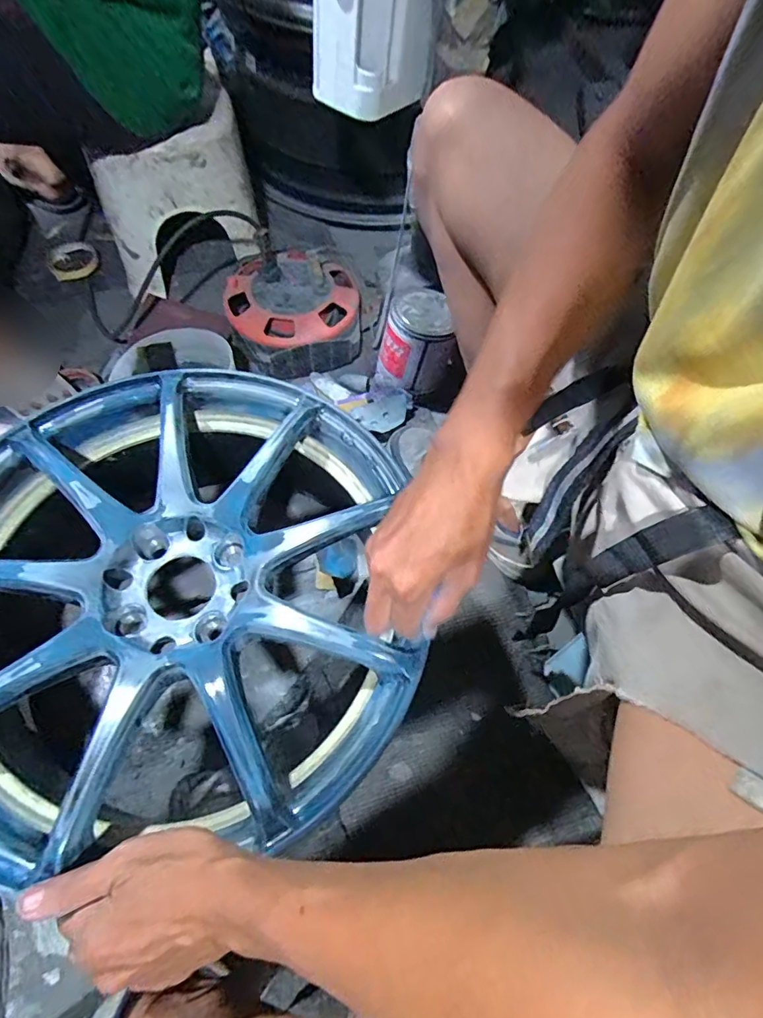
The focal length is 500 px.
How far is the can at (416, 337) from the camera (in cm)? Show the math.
Opposite edges: (415, 290), (415, 398)
True size ≈ 16.5 cm
Size in pixels = 398 - 290 = 108 px
Distance = focal length × true size / size in pixels = 500 × 16.5 / 108 = 76.4 cm
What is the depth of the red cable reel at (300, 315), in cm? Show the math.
Opposite edges: (224, 308), (361, 308)
True size ≈ 21.9 cm
Size in pixels = 361 - 224 = 137 px
Distance = focal length × true size / size in pixels = 500 × 21.9 / 137 = 79.9 cm
